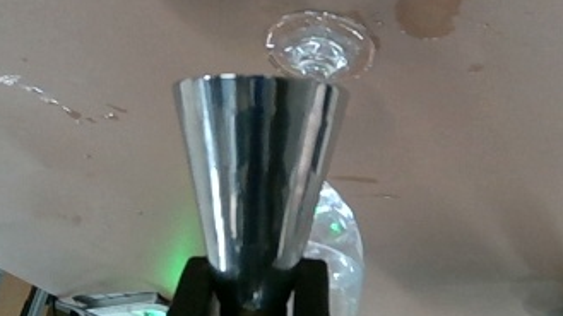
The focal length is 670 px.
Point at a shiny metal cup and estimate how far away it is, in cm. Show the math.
Pixel: (259, 132)
Opposite edges: (260, 77), (260, 308)
Size in pixels = 308 - 77 = 231 px
Actual size ≈ 4.7 cm
Distance from the camera = focal length × actual size / size in pixels = 670 × 4.7 / 231 = 13.6 cm
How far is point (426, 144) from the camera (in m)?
0.496
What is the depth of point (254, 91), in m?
0.134
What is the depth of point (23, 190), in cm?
67.0
